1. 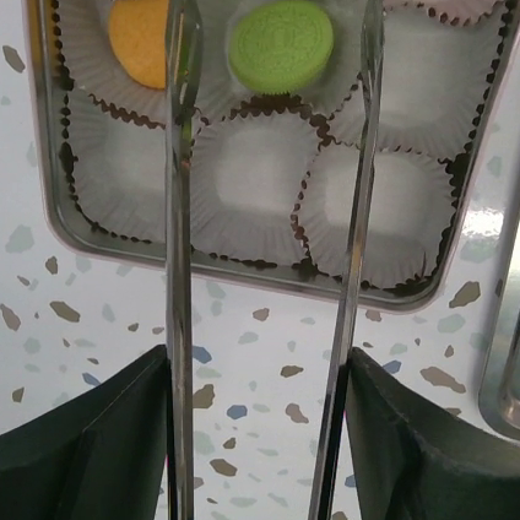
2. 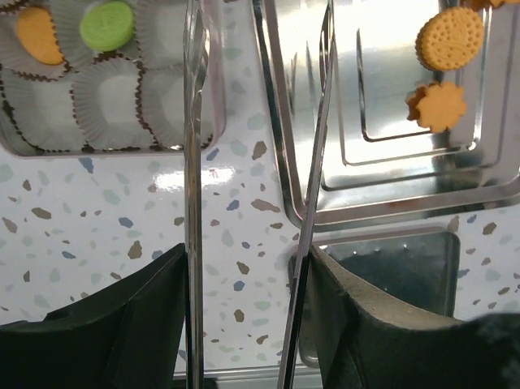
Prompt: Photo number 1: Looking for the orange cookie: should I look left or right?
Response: left

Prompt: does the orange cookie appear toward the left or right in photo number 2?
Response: right

